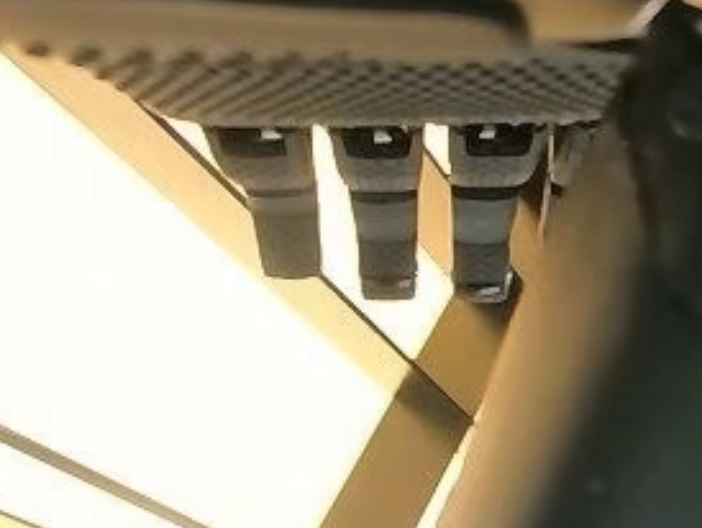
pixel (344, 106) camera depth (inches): 3.4
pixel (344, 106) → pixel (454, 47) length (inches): 0.9
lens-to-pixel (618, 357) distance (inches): 2.0
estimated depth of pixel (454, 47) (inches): 2.6
